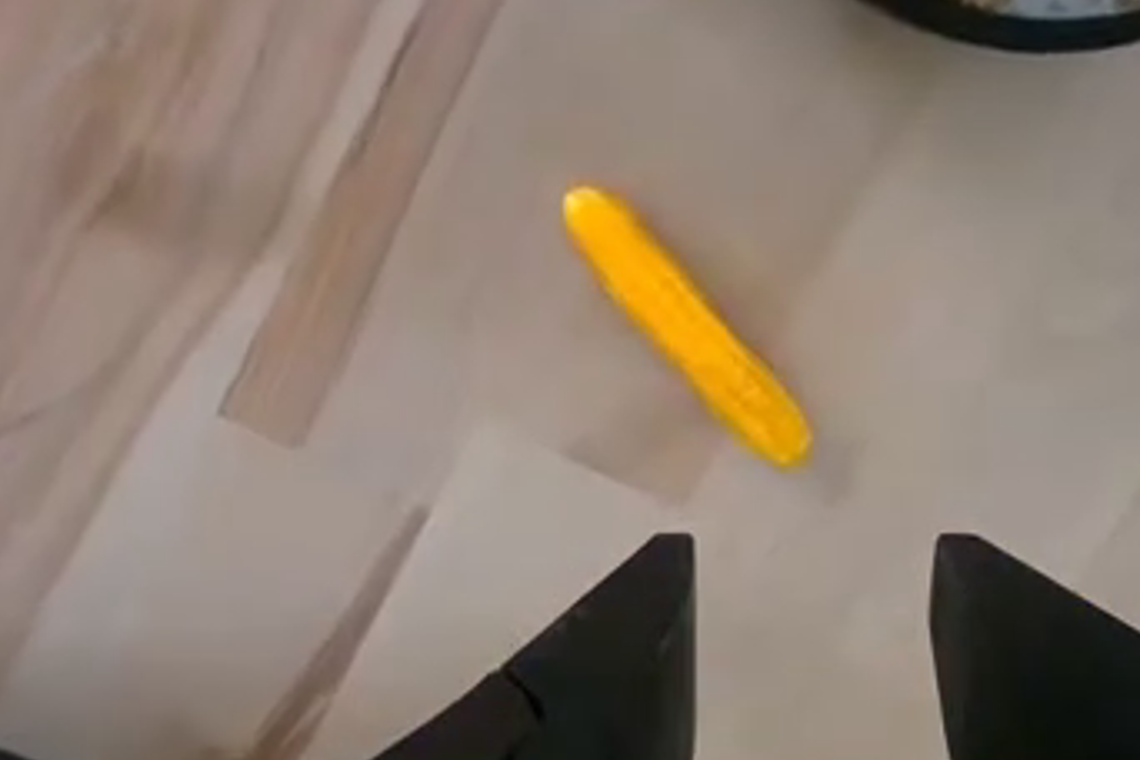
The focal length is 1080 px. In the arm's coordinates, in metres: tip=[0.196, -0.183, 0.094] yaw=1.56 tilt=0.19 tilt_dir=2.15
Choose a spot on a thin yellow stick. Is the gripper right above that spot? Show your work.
Thin yellow stick: pixel (691, 328)
Going straight down, the gripper lands at: (706, 381)
Offset right in the picture ≈ -0.003 m
Offset up in the picture ≈ 0.011 m
Picture right, in the arm's axes = (cos(yaw), sin(yaw)) = (cos(1.56), sin(1.56)) = (0.011, 1.000)
Picture up, in the arm's axes = (-sin(yaw), cos(yaw)) = (-1.000, 0.011)
Move = offset right * picture right + offset up * picture up = -0.003 * (0.011, 1.000) + 0.011 * (-1.000, 0.011) = (-0.011, -0.003) m
New position = tip + move = (0.196, -0.183) + (-0.011, -0.003) = (0.185, -0.186) m
Length of the move = sqrt((-0.011)^2 + (-0.003)^2) = 0.011 m
Lined up (within 0.02 m)? 0.011 < 0.02, so yes
